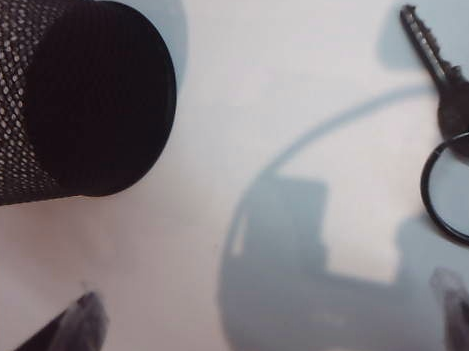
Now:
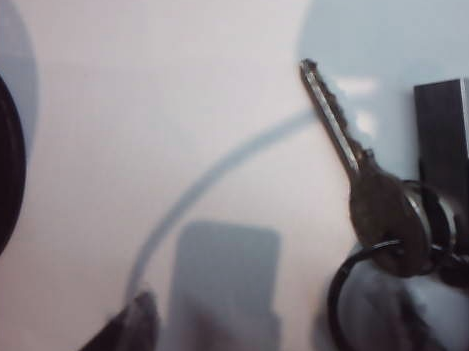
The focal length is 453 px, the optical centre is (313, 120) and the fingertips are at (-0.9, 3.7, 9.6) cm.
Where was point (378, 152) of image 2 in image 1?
[465, 69]
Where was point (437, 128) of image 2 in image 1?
out of view
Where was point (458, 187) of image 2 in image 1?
out of view
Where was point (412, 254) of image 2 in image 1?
out of view
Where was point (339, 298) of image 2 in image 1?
[430, 173]
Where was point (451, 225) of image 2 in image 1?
out of view
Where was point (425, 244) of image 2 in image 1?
out of view
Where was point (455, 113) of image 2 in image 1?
out of view
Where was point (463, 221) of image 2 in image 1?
out of view
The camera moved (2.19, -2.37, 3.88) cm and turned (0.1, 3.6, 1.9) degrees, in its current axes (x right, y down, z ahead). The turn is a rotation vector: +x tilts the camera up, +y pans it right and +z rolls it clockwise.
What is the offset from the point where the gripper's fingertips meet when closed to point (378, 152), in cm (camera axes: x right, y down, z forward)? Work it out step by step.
Same point in image 1: (465, 69)
Lens distortion: small
Corrected for the turn = (465, 69) rotated by (-0.1, -3.6, -1.9) degrees = (432, 66)
Parallax in y = 66 - 152 = -86 px
Pixels from centre = 66 - 120 = -54 px
Depth = (focal length * move down - pixels from centre * move ahead) / parallax = (453 * (-2.37) - (-54) * 3.88) / (-86) = (-1073.61 - (-209.52)) / (-86) = -864.09 / (-86) = 10.0 cm
Right of the camera = (x - centre x) * depth / focal length = (378 - 313) * 10.0 / 453 = 1.4 cm
Down from the camera = (y - centre y) * depth / focal length = (152 - 120) * 10.0 / 453 = 0.7 cm
Offset = (right, down, depth) - fingertips = (1.4, 0.7, 10.0) - (-0.9, 3.7, 9.6) = (2.3, -3.0, 0.4) cm
Between the fingers? no
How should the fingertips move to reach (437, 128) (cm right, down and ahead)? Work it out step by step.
Same point in image 1: out of view, so can't triangulate
Depth by eye: about 9.8 cm
Right of the camera = (x - centre x) * depth / focal length = (437 - 313) * 9.8 / 453 = 2.7 cm
Down from the camera = (y - centre y) * depth / focal length = (128 - 120) * 9.8 / 453 = 0.2 cm
Offset = (right, down, depth) - fingertips = (2.7, 0.2, 9.8) - (-0.9, 3.7, 9.6) = (3.6, -3.5, 0.2) cm
Between the fingers? no
